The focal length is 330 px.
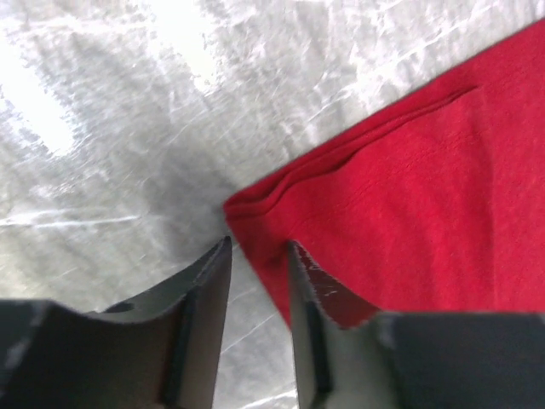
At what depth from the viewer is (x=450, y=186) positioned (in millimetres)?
181

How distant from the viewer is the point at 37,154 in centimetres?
11.7

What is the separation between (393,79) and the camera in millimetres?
152

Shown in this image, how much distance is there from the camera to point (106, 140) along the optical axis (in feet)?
0.401

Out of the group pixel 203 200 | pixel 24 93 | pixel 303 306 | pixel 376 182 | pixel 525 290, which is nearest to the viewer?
pixel 303 306

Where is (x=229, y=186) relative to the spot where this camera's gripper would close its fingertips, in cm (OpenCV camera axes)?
(-1.2, -2.6, -0.6)

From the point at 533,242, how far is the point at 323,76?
19.2cm

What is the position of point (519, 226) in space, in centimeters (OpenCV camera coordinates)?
(15.9, 1.3, 21.2)

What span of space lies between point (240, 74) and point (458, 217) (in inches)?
5.78

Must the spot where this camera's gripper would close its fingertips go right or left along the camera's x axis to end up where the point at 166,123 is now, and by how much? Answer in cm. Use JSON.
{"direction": "left", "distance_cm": 3.4}

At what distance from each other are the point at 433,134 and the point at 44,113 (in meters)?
0.165

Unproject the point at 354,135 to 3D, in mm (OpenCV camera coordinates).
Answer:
(38, -33, 154)

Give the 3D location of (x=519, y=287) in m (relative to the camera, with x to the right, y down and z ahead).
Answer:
(0.176, 0.057, 0.234)

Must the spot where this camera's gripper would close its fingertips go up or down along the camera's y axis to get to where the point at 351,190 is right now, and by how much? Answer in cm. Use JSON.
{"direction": "up", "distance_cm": 2.5}

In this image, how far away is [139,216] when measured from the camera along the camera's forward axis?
0.135 metres

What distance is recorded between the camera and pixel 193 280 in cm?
9.4

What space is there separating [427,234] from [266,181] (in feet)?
0.331

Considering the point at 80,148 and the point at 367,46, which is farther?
the point at 367,46

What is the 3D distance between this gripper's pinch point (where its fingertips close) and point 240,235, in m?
0.009

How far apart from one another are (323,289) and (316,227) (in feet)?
0.238

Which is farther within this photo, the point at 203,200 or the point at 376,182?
the point at 376,182

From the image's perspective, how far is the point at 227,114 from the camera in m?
0.133

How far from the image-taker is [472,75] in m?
0.163

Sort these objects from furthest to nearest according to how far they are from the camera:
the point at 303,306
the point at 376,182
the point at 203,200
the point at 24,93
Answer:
the point at 376,182, the point at 203,200, the point at 24,93, the point at 303,306

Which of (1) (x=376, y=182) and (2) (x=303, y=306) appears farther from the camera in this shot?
(1) (x=376, y=182)

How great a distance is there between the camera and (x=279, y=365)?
0.617ft

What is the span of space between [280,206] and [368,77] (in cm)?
6.9
